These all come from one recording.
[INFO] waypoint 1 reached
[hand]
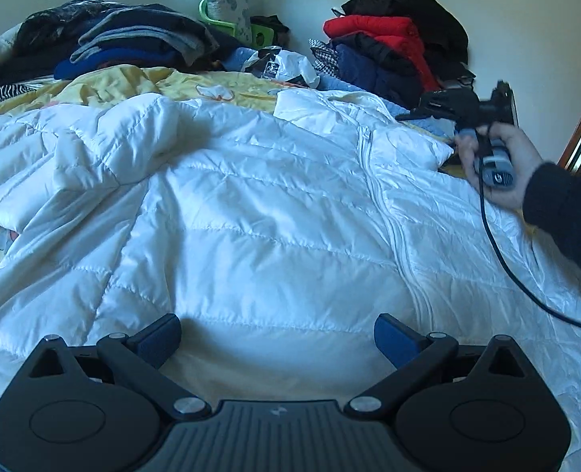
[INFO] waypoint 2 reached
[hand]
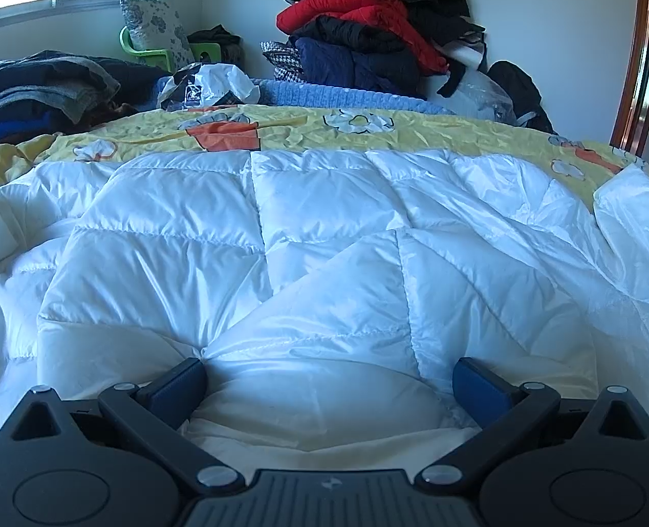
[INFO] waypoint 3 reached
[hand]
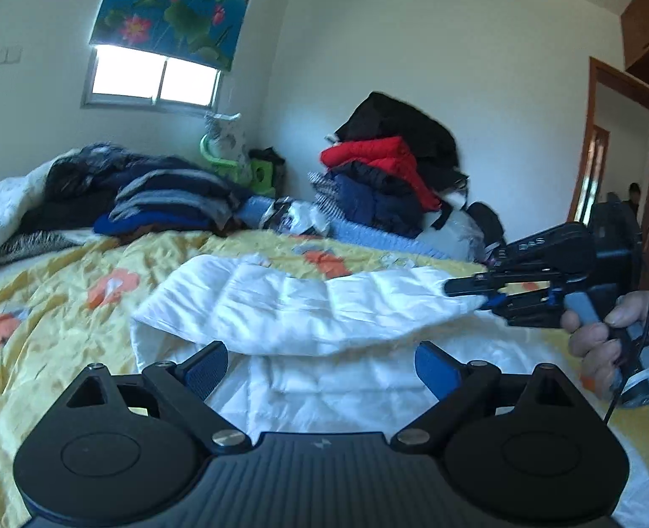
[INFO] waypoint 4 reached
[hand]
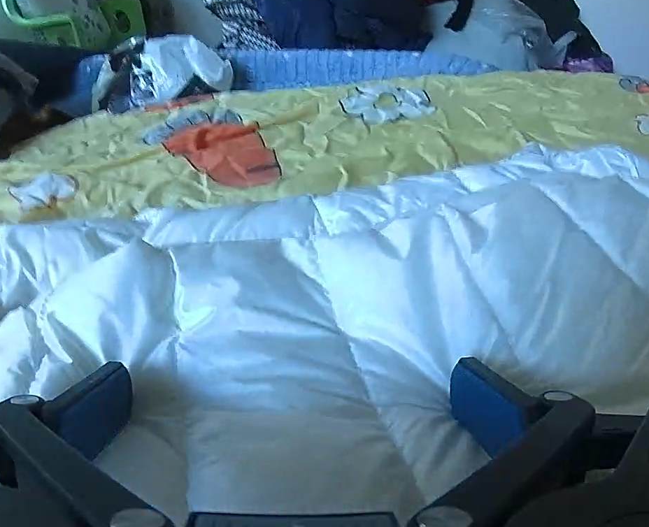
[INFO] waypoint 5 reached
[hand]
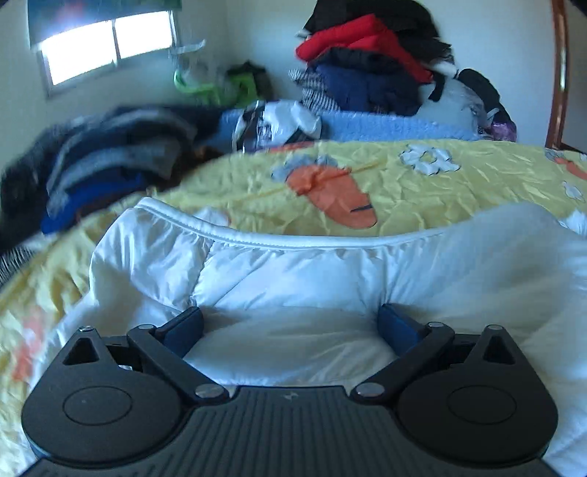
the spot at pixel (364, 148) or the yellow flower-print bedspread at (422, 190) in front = yellow flower-print bedspread at (422, 190)
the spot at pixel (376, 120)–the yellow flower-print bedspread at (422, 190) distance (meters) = 0.293
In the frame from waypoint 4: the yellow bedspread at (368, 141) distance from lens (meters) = 0.433
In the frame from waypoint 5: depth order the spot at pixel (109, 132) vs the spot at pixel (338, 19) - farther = spot at pixel (338, 19)
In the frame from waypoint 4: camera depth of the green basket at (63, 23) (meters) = 1.543
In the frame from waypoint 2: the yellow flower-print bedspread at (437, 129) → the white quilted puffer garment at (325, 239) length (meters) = 0.388
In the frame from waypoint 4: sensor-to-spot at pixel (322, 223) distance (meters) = 0.232
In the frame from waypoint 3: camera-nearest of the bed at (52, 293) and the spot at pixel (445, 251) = bed at (52, 293)
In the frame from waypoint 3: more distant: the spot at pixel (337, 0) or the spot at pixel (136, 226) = spot at pixel (337, 0)
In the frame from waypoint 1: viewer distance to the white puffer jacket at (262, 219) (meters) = 0.200
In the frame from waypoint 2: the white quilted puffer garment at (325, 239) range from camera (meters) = 0.196
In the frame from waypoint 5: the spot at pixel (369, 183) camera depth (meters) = 0.333
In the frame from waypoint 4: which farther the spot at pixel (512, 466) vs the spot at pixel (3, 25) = spot at pixel (3, 25)
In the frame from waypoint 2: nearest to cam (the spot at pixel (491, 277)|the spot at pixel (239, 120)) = spot at pixel (491, 277)
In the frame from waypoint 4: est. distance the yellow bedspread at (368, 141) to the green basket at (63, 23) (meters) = 1.630
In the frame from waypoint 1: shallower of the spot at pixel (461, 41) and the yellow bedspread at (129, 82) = yellow bedspread at (129, 82)
